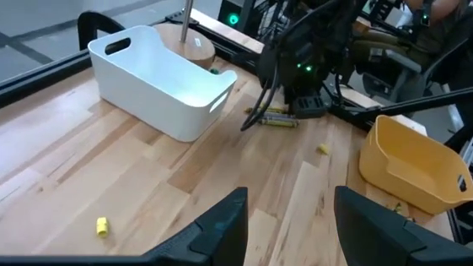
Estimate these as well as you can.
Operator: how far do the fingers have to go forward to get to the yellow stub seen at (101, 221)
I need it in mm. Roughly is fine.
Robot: 160
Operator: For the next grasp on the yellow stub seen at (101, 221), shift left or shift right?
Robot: left
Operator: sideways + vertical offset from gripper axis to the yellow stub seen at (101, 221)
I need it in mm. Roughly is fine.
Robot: left: 197, down: 119
